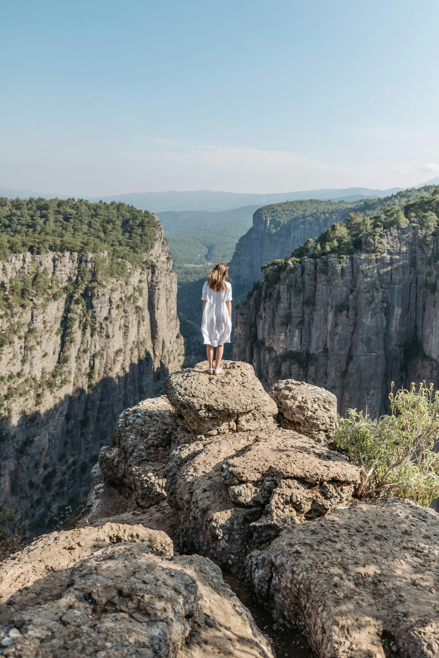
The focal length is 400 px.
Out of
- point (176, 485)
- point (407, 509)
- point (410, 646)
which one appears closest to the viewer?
point (410, 646)

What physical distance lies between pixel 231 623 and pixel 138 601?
0.91 meters

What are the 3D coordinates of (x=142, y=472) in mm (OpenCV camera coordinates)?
(-1418, 2631, 7418)

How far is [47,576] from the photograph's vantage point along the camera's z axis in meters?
3.82

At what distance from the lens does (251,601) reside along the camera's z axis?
4.28 meters

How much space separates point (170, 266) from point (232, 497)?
72378 mm

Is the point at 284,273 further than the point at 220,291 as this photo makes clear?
Yes

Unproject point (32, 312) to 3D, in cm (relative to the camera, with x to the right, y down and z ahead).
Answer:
(-2233, -195, 4819)

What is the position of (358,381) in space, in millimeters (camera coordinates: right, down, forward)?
(14232, 5386, 41125)

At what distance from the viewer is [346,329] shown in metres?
41.5

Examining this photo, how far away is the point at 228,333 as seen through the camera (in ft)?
25.3

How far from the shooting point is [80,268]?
179 ft

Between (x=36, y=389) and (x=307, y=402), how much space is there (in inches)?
1853

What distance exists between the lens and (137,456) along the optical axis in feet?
25.7

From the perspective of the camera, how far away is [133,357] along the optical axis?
63.4 metres

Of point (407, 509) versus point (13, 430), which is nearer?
point (407, 509)

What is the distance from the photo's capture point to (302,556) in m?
4.06

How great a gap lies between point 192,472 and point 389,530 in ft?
8.97

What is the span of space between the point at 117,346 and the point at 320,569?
5799cm

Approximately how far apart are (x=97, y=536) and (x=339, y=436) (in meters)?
3.99

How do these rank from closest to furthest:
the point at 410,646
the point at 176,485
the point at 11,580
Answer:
the point at 410,646
the point at 11,580
the point at 176,485

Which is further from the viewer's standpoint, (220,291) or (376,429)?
(220,291)

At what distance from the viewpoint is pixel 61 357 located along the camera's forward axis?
172 ft
